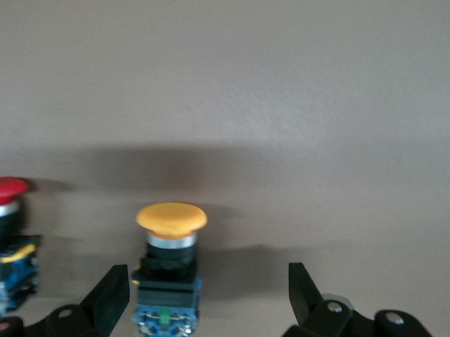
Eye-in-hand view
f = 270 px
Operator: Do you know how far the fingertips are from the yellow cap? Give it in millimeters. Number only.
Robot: 38
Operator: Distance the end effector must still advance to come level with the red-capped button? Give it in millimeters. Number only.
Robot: 5
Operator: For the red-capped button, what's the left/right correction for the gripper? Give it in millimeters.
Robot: left 119
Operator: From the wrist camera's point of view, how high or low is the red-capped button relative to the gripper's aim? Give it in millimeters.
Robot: up 49
